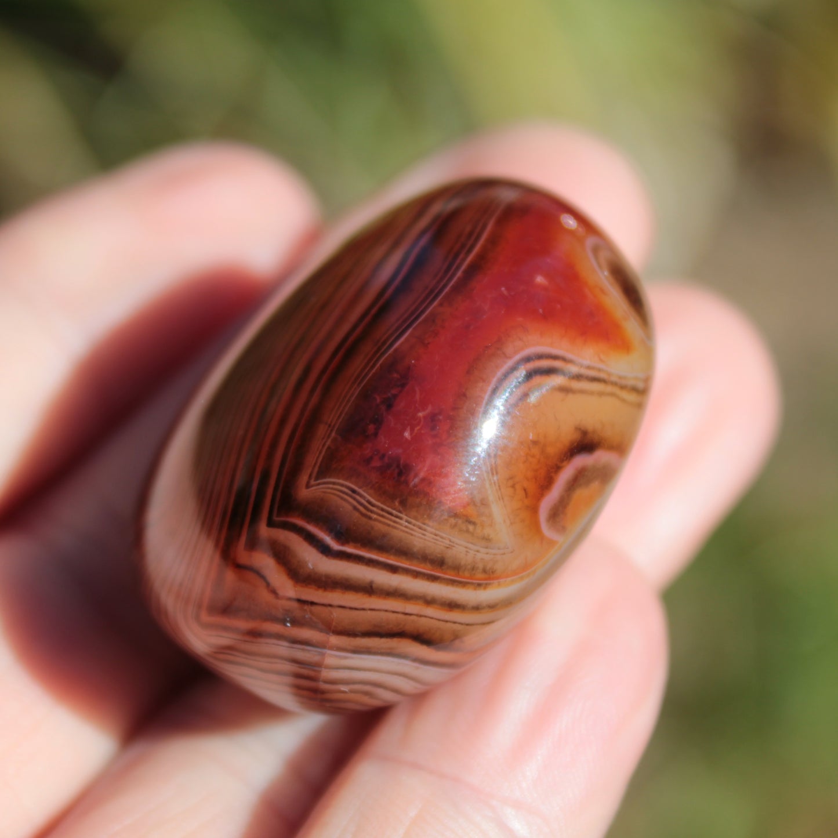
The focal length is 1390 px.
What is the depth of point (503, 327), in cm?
9.0
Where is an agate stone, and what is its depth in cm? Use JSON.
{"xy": [399, 447], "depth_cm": 8.8}
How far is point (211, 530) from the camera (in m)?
0.092
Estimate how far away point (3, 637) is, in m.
0.102
